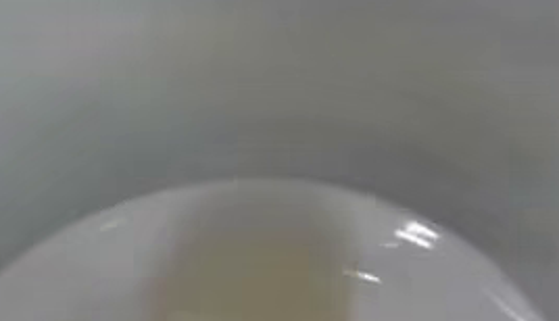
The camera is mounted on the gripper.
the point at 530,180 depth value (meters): 0.317
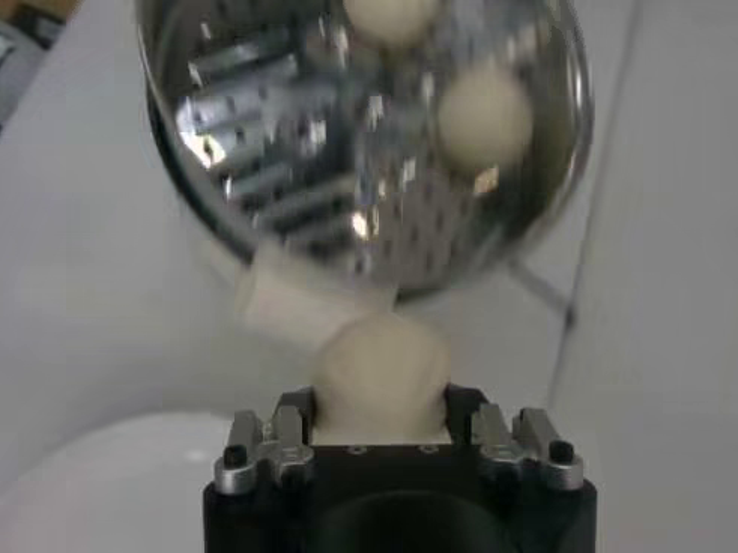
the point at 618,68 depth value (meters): 0.663
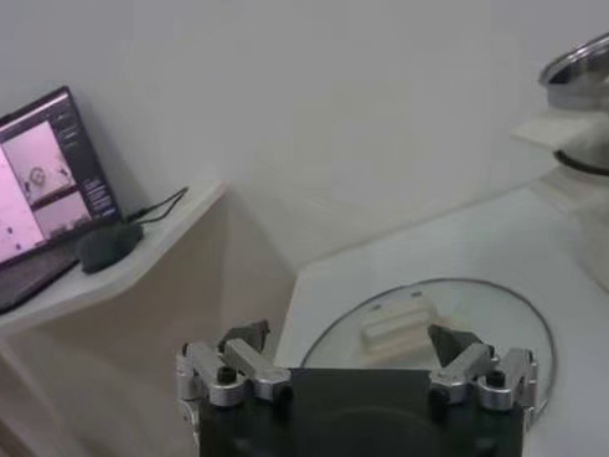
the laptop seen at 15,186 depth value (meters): 0.764
